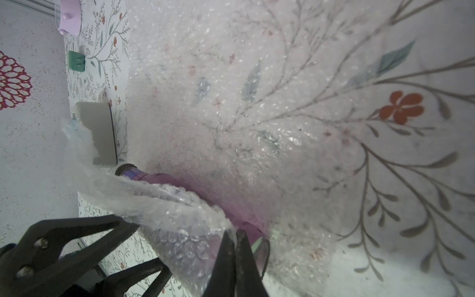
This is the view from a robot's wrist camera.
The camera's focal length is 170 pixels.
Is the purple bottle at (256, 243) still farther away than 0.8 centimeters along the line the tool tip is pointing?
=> yes
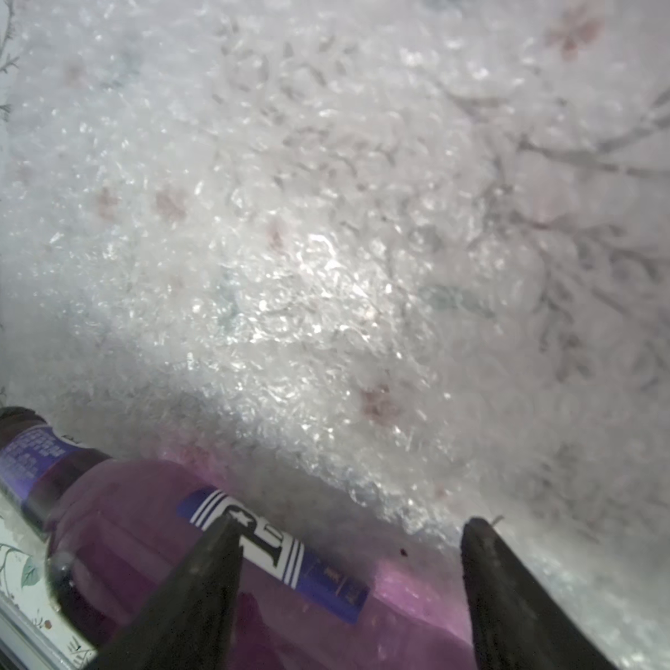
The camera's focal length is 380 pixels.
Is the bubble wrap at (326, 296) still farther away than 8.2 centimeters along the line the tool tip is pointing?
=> no
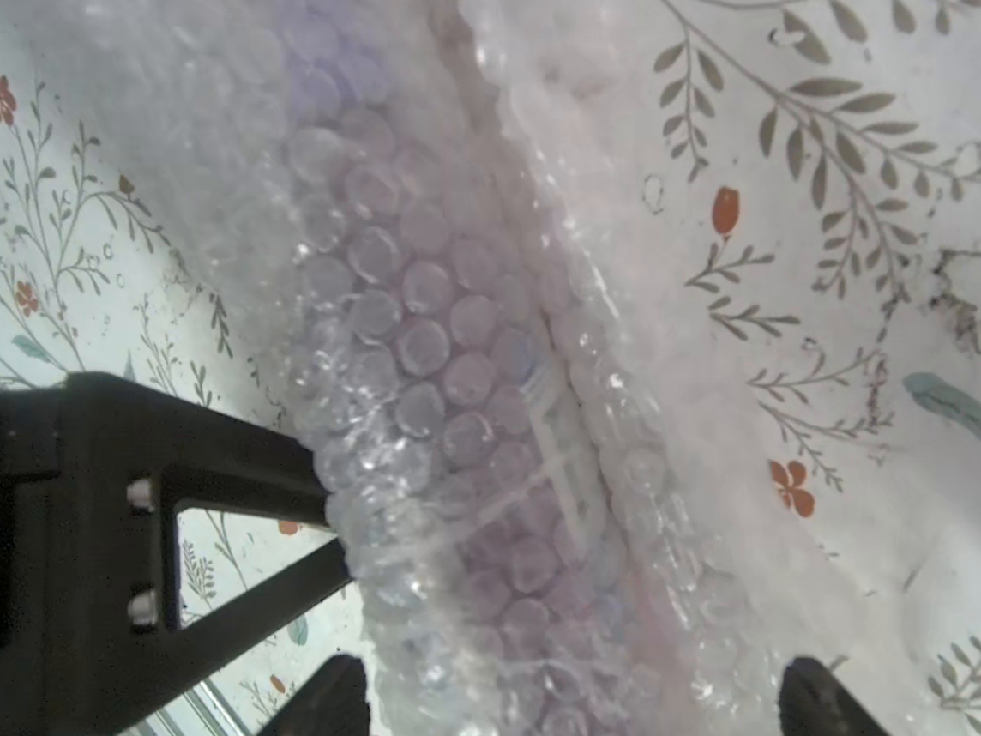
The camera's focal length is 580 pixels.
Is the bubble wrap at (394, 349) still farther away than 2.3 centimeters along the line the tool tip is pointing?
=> yes
